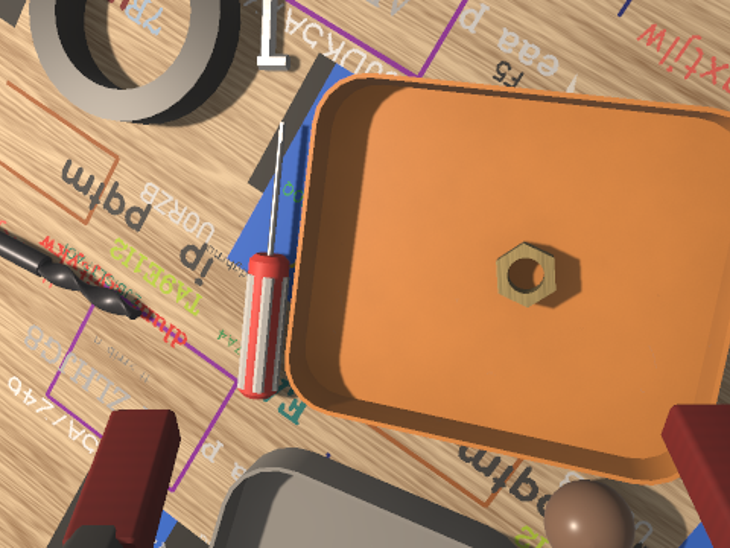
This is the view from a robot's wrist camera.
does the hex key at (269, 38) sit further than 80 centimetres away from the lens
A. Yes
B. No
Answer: B
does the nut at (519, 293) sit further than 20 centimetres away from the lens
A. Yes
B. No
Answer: A
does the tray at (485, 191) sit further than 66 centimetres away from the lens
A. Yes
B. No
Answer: B
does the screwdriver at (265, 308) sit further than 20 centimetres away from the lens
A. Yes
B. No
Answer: A
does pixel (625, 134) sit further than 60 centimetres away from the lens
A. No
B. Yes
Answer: A
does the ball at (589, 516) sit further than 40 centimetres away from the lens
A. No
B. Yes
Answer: A
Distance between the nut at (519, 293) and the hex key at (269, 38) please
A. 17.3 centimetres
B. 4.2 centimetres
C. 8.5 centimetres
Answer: A
